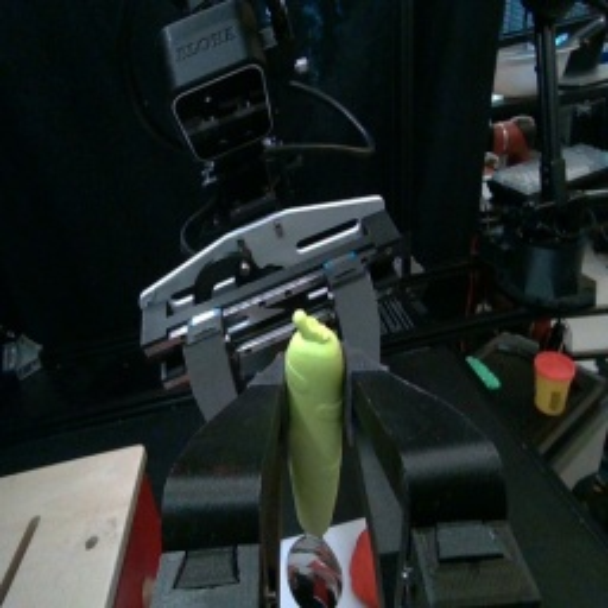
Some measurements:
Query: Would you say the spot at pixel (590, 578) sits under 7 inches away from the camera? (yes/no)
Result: no
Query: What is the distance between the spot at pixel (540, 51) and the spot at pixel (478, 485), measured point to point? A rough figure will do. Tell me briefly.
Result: Just about 24 inches.
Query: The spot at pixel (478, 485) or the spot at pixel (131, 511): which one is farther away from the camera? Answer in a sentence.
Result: The spot at pixel (131, 511) is further away.
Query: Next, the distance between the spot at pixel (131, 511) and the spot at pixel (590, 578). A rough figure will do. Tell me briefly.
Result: Close to 15 inches.
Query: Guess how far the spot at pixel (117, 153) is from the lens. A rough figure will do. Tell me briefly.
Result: Around 24 inches.
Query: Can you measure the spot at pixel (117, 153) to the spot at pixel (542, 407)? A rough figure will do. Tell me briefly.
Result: Roughly 33 inches in a straight line.
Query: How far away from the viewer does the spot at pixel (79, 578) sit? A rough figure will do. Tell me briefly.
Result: Depth: 10 inches.
